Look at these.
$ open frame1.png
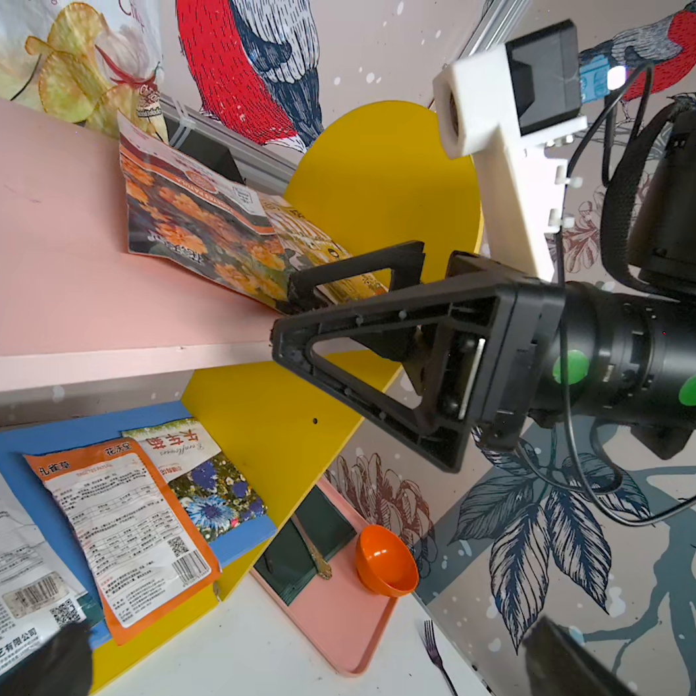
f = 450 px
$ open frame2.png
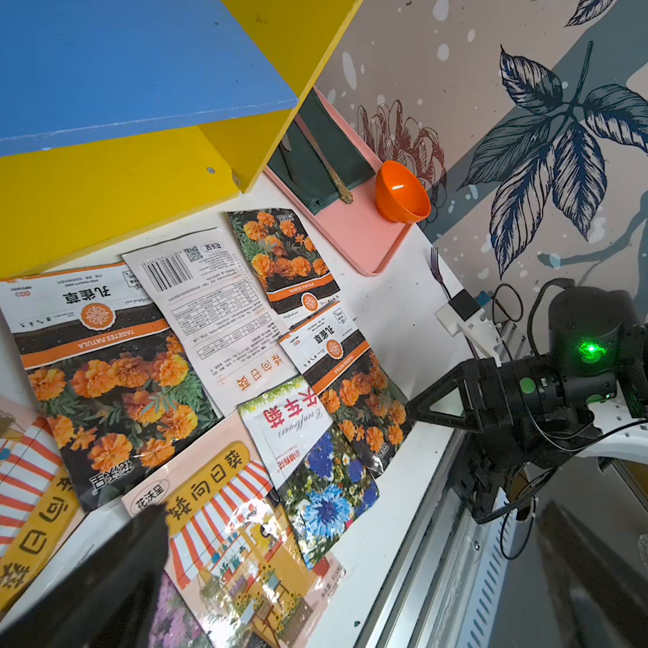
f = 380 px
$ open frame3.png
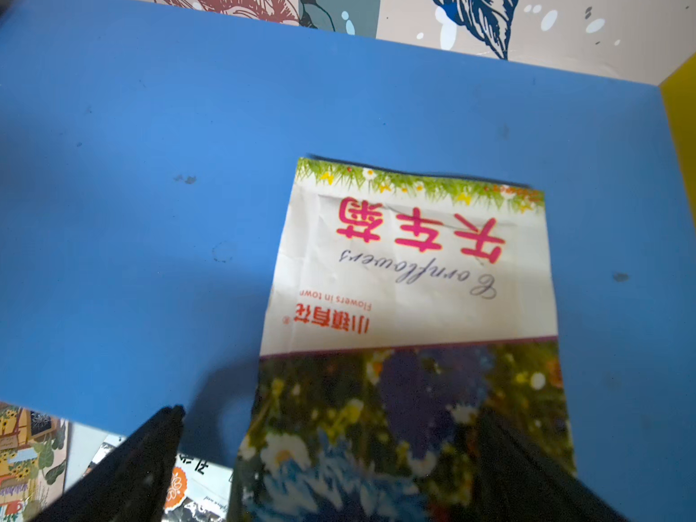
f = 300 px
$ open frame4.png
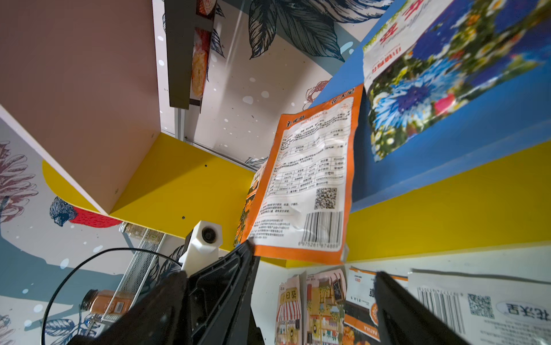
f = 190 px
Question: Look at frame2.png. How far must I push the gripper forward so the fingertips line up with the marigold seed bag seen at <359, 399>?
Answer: 28.8 cm

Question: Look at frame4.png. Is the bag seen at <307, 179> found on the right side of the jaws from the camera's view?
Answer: yes

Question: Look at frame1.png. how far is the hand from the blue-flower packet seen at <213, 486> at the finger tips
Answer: 40.9 cm

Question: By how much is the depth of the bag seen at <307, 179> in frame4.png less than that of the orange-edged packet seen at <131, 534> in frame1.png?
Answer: 23.1 cm

